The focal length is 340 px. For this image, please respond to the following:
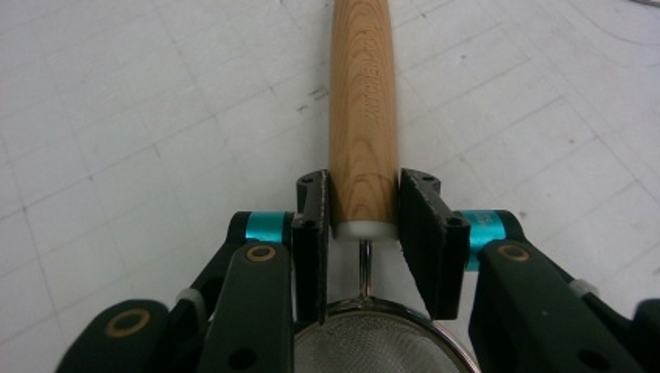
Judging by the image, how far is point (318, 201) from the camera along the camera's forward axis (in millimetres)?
78

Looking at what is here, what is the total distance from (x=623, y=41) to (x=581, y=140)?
0.171 feet

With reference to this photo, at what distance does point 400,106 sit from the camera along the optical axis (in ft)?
0.425

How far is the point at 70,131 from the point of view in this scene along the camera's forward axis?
12.7cm

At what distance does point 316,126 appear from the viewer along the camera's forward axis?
0.127m

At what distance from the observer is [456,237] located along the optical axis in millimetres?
67

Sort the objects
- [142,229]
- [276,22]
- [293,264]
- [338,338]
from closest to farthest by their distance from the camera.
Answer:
[293,264], [338,338], [142,229], [276,22]

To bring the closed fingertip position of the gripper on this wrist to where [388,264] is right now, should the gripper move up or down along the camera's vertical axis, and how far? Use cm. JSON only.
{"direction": "down", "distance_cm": 1.9}

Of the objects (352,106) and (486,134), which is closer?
(352,106)

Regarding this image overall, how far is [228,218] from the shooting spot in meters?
0.117

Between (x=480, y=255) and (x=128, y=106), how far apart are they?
13.3 cm

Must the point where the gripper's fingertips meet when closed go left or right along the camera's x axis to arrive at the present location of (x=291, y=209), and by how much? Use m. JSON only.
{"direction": "left", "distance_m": 0.022}

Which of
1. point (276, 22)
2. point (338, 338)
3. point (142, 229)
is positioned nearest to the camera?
point (338, 338)

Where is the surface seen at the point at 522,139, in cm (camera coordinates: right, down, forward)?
(7.2, -1.7, 12.5)

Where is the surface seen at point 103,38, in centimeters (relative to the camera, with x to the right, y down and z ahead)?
(-9.5, -6.2, 14.0)

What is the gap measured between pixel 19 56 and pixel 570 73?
223 millimetres

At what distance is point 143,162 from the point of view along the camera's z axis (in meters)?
0.123

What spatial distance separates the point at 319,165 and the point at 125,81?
3.38 inches

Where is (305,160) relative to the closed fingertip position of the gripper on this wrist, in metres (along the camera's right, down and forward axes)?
(-0.017, -0.016, 0.011)

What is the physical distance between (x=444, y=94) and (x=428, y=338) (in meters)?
0.090

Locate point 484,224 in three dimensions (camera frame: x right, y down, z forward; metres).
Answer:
(0.034, 0.008, 0.074)

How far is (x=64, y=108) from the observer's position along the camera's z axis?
0.428ft

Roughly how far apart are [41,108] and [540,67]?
198 mm

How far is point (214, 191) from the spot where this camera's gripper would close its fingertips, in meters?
0.051

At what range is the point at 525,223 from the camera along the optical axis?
116 millimetres

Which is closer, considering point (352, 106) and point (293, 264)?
point (293, 264)
